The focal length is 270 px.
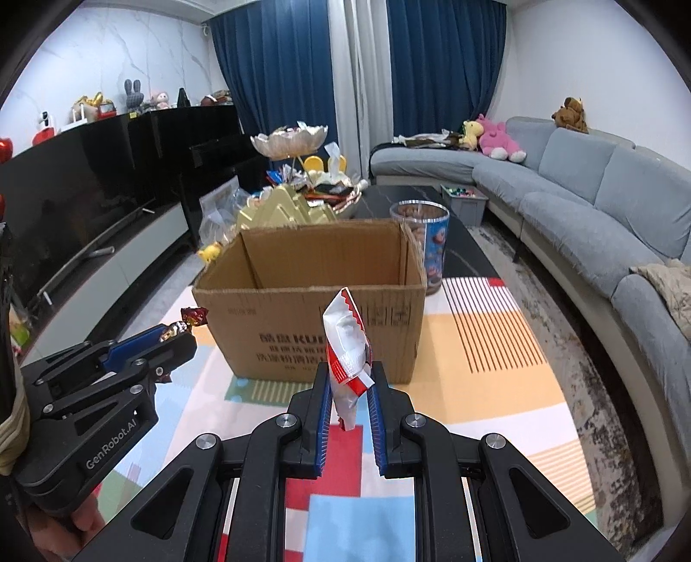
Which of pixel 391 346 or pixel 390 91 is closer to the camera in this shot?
pixel 391 346

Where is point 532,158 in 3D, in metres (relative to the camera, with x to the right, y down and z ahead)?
(1.493, -1.130, 1.567)

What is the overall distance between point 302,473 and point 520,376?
0.349 meters

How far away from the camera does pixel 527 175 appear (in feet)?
4.400

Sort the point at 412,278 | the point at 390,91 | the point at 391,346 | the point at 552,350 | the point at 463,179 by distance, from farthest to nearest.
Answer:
the point at 390,91, the point at 463,179, the point at 552,350, the point at 412,278, the point at 391,346

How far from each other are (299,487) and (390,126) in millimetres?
2797

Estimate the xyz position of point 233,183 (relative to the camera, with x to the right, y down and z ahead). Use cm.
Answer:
(-31.9, -31.3, 63.6)

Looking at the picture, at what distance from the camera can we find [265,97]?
2.013 m

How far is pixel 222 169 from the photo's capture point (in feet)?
5.681

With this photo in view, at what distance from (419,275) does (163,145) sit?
202.2cm

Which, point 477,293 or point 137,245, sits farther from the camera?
point 137,245

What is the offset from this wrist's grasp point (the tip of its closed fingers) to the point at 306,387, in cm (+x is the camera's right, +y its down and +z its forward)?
(-5.6, 7.9, 19.5)

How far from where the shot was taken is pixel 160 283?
4.563 ft

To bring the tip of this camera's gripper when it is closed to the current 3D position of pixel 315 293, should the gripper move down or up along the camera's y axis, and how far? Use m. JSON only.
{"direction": "up", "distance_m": 0.040}

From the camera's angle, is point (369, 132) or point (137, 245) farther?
point (369, 132)

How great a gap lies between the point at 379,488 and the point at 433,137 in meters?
2.362

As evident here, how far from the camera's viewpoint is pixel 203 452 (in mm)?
55

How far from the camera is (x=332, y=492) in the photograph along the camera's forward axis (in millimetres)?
215

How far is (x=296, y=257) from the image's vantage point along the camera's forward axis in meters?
0.375

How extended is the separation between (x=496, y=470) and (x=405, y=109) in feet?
9.317

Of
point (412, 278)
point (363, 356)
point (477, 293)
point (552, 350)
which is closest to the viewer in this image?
point (363, 356)

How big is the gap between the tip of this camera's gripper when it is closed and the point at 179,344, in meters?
0.107

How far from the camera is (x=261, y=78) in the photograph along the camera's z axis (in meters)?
1.894

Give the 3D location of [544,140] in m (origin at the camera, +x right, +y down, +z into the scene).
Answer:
(1.560, -1.249, 1.415)

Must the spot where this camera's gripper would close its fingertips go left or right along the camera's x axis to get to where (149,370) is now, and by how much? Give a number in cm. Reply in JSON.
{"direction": "left", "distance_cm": 10.7}

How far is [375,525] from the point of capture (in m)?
0.184

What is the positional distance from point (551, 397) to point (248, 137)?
8.980 ft
